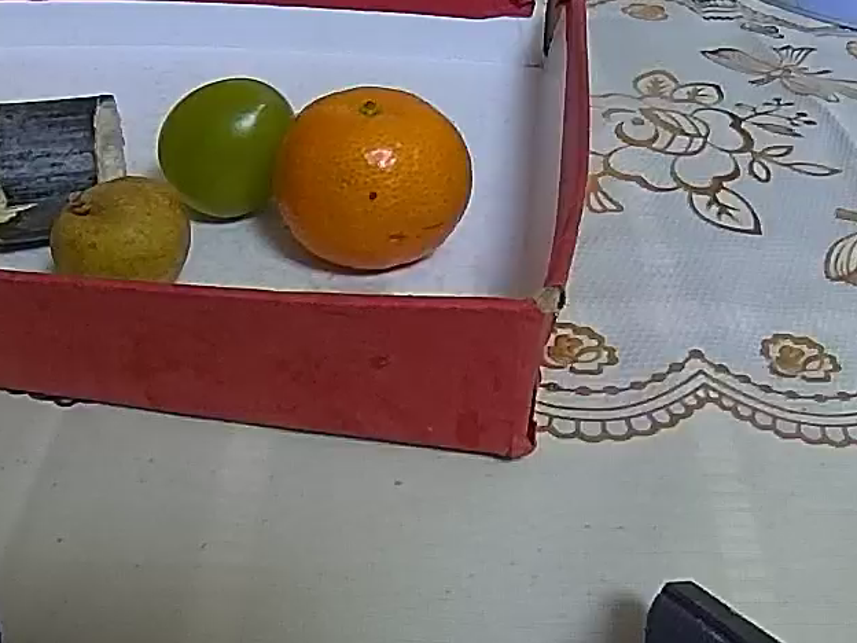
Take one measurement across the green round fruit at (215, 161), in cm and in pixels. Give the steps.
Physical size ~ 3.5 cm
Opposite edges: (199, 218), (240, 77)
Size in the image = sqrt((240 - 199)**2 + (218 - 77)**2) = 147 px
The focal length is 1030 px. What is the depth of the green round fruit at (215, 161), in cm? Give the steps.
Distance from the camera = focal length * physical size / size in the image = 1030 * 3.5 / 147 = 24.5 cm
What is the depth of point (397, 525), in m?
0.175
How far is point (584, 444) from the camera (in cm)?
19.1
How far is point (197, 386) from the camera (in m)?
0.190
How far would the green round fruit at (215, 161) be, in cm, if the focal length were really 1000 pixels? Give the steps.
Distance from the camera = focal length * physical size / size in the image = 1000 * 3.5 / 147 = 23.8 cm
